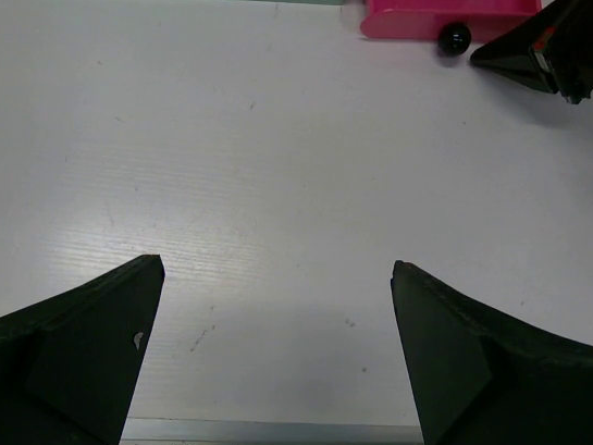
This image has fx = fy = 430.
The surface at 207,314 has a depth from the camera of 35.3 centimetres.
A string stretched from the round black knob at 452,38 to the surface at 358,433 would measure 36.2 centimetres.
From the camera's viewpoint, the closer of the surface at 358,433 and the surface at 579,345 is the surface at 579,345.
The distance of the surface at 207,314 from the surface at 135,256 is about 7.7 centimetres.
